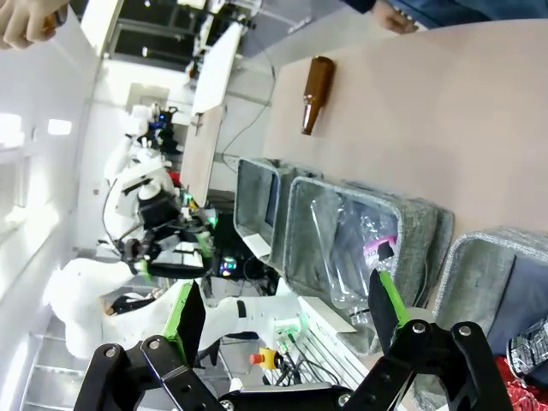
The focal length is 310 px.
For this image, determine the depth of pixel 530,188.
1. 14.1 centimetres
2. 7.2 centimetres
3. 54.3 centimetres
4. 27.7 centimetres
4. 27.7 centimetres
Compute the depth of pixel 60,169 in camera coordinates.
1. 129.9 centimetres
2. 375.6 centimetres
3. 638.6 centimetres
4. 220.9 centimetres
2. 375.6 centimetres
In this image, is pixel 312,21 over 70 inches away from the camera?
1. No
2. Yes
2. Yes
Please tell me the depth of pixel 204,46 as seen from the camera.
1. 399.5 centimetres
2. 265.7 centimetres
1. 399.5 centimetres
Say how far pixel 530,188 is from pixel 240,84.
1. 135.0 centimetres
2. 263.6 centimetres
2. 263.6 centimetres
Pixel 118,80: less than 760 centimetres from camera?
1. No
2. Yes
2. Yes
